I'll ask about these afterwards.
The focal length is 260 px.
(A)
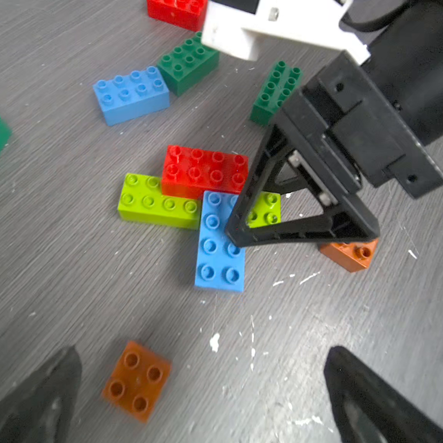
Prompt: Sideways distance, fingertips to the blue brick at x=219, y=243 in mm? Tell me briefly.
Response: Roughly 14 mm right for the blue brick at x=219, y=243.

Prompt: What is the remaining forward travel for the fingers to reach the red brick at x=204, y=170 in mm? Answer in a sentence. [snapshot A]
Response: That'd be 123 mm.

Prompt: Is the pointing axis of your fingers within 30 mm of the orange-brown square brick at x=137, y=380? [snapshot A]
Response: No.

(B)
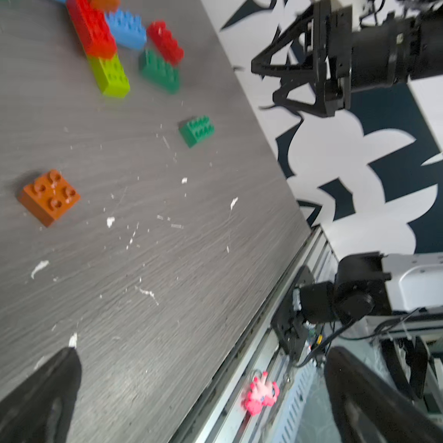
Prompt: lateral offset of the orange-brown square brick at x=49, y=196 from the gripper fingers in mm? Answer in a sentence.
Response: It's 119 mm left.

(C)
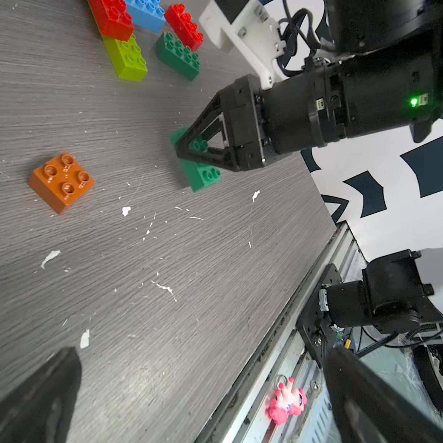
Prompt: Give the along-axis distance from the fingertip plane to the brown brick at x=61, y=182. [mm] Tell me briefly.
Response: Something like 120 mm.

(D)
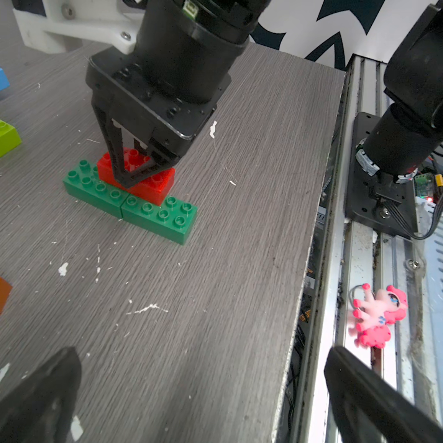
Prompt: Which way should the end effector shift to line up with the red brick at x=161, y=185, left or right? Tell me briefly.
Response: Looks like left.

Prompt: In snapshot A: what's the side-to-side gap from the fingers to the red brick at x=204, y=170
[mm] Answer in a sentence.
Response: It's 5 mm right.

